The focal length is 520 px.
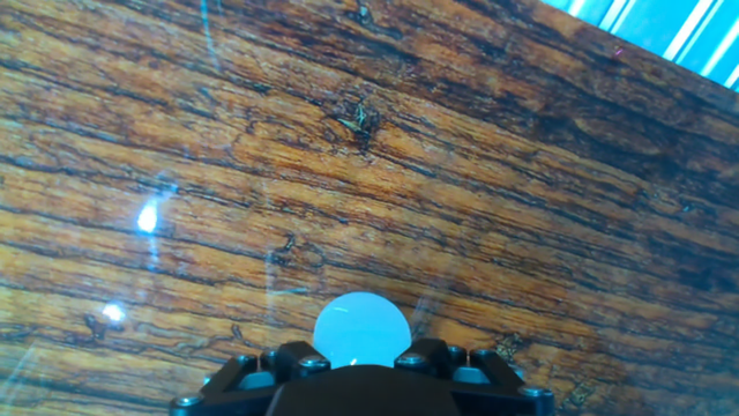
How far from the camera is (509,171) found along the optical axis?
0.865 feet

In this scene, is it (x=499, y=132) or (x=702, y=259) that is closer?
(x=499, y=132)

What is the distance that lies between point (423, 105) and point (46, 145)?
16.3 cm

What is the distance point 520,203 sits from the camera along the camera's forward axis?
274 millimetres

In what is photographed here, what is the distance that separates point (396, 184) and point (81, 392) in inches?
8.23

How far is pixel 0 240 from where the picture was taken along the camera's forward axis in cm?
23.9

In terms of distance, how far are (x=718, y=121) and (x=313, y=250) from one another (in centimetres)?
21.8

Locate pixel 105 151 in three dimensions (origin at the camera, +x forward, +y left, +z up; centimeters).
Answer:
(22.7, 11.6, 2.2)

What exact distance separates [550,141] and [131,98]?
193 mm

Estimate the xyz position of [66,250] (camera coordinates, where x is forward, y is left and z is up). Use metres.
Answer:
(0.246, 0.144, -0.022)

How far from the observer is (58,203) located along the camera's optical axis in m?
0.23

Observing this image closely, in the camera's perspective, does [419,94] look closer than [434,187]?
Yes

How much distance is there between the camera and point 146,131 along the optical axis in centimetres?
22.5

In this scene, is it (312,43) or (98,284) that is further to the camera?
(98,284)

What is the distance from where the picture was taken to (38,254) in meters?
0.24

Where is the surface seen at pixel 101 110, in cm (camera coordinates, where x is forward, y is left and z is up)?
(21.8, 11.3, 3.9)

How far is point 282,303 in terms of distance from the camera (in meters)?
0.28

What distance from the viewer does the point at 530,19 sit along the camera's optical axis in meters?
0.23

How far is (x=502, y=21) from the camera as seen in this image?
0.23m

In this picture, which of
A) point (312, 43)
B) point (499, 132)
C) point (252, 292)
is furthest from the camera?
point (252, 292)

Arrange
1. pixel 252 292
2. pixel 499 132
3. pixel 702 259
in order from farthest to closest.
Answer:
pixel 702 259 > pixel 252 292 > pixel 499 132

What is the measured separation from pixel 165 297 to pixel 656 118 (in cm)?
26.3

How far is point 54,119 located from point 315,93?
0.11 metres
